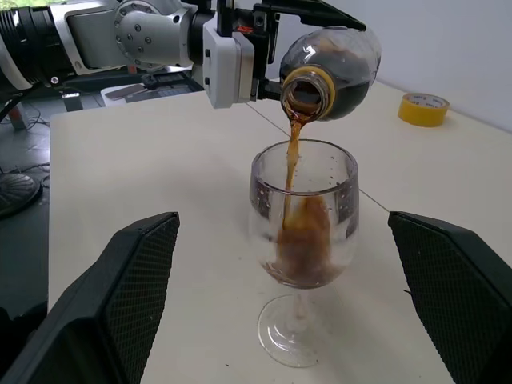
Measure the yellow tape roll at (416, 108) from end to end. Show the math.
True size ~ 7.7 cm
Opposite edges: (400, 105), (445, 114)
Size in pixels = sqrt((445 - 400)**2 + (114 - 105)**2) = 46 px
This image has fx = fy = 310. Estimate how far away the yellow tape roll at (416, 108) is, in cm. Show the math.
Distance = focal length * true size / size in pixels = 310 * 7.7 / 46 = 51.9 cm
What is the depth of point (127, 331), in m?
0.065
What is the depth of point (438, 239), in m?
0.076
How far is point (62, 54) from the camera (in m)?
0.261
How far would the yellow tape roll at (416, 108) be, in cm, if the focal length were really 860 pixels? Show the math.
Distance = focal length * true size / size in pixels = 860 * 7.7 / 46 = 144.0 cm
